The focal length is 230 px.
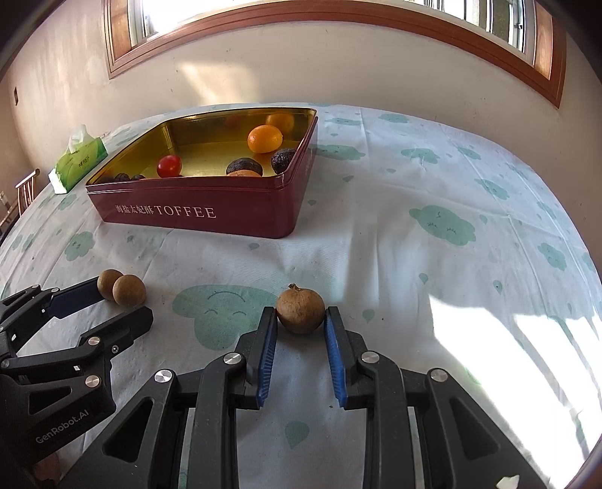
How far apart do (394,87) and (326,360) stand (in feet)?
2.00

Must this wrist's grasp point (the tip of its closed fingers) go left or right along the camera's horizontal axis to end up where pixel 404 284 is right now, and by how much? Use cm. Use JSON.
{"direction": "right", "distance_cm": 6.8}

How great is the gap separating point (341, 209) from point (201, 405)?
169 mm

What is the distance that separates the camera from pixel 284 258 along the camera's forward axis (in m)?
0.16

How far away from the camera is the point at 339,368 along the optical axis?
0.07 metres

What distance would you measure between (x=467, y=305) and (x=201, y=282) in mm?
184

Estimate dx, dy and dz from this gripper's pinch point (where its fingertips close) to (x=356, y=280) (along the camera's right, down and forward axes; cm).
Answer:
(3.5, -2.1, 1.4)

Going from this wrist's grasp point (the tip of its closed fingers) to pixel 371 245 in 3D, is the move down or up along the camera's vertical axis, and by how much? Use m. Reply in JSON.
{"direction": "up", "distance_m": 0.043}

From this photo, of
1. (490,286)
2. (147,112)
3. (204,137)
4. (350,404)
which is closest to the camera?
(350,404)

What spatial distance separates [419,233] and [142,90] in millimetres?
948

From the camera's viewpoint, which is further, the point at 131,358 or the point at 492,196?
the point at 492,196

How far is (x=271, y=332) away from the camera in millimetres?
98

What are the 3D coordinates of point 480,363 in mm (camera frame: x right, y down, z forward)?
(114, 68, 101)

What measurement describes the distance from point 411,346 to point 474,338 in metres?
0.05

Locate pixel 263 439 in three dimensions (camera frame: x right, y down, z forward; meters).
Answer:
(-0.018, 0.089, 0.085)

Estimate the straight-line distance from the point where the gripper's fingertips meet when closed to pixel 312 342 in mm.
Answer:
16

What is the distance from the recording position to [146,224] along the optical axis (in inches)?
7.20

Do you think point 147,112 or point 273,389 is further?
point 147,112

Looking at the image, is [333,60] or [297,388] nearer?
[297,388]

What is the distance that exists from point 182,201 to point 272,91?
540 millimetres

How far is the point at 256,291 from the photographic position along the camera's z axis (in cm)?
14.0

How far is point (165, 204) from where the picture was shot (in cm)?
15.9

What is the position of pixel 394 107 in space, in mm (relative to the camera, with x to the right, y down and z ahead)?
(244, -379, 469)

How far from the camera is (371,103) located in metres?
0.48

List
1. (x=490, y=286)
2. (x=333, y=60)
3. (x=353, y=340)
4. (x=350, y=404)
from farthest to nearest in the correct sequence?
1. (x=333, y=60)
2. (x=490, y=286)
3. (x=353, y=340)
4. (x=350, y=404)

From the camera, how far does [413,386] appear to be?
62 millimetres

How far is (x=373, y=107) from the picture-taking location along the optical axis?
487 mm
